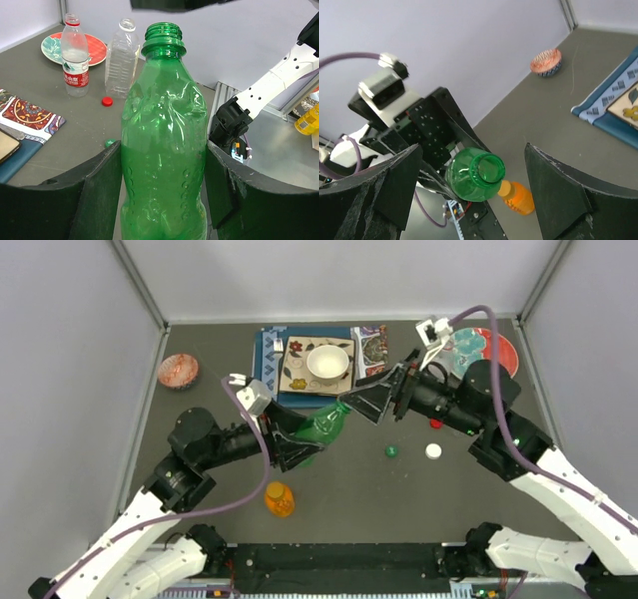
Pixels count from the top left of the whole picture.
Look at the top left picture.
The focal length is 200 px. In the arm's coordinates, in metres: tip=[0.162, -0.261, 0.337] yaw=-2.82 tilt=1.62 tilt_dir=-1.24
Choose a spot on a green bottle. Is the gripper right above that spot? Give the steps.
Green bottle: pixel (164, 165)
Going straight down, the gripper lands at: (163, 145)
Gap right in the image ≈ -0.005 m
Gap up in the image ≈ -0.030 m
Image right, in the arm's axes = (cos(yaw), sin(yaw)) = (cos(-2.82), sin(-2.82)) = (-0.949, -0.316)
Image up, in the arm's axes = (-sin(yaw), cos(yaw)) = (0.316, -0.949)
Move = gap right · image right + gap up · image up = -0.005 · (-0.949, -0.316) + (-0.030) · (0.316, -0.949) = (-0.005, 0.030) m
Goal = tip + move = (0.162, -0.261) + (-0.005, 0.030) = (0.157, -0.231) m
Length of the move = √((-0.005)² + 0.030²) = 0.030 m
Lined up (within 0.02 m)? 0.030 ≥ 0.02, so no
